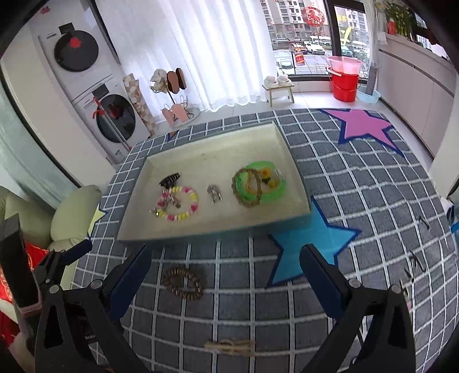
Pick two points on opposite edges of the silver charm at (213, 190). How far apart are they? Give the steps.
Actual span ≈ 3.0 cm
Opposite edges: (210, 184), (218, 201)
Span in pixels = sqrt((218 - 210)^2 + (201 - 184)^2) = 19 px
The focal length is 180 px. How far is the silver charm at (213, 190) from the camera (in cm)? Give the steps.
Depth = focal length * actual span / span in pixels = 180 * 3.0 / 19 = 28.4 cm
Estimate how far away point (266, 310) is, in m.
0.161
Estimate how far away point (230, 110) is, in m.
1.677
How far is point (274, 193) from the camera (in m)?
0.237
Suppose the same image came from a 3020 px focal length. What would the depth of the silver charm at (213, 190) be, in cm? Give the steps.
Depth = focal length * actual span / span in pixels = 3020 * 3.0 / 19 = 476.8 cm
